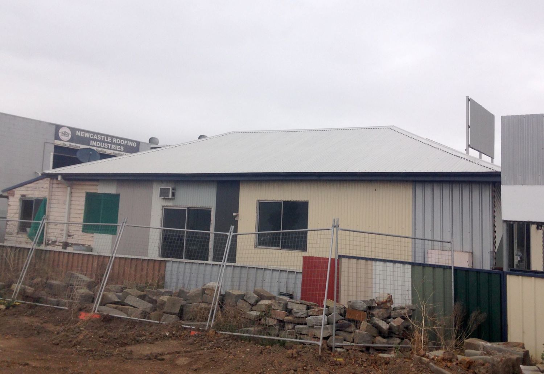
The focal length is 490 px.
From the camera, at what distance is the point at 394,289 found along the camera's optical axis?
9.13 m

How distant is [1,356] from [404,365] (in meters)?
5.86

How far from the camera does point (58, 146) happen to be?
93.6ft

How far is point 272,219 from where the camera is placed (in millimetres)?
13578

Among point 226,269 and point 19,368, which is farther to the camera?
point 226,269

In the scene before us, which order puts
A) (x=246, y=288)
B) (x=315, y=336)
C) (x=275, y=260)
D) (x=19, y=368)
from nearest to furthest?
(x=19, y=368) → (x=315, y=336) → (x=246, y=288) → (x=275, y=260)

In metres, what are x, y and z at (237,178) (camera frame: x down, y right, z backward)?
(-0.25, -0.99, -13.93)

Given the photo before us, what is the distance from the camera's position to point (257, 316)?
8484 mm

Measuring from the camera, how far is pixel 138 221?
1567 centimetres

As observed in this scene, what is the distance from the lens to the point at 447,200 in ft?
36.8

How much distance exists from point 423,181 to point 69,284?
27.4 ft

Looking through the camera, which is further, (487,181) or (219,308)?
(487,181)

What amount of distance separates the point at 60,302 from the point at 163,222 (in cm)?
548

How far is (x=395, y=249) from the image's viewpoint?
11570 mm

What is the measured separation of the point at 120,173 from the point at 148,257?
4035mm

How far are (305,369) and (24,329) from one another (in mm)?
5253

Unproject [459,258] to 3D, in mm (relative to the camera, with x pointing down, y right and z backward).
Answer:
(1559, 4108, -10773)

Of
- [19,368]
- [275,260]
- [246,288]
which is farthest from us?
[275,260]

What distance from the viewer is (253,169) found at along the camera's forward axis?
13.8m

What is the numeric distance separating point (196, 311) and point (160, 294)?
1.44m

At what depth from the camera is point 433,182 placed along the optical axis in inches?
450

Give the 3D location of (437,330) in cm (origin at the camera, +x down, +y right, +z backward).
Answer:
(245, 283, -837)

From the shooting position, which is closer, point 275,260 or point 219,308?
point 219,308
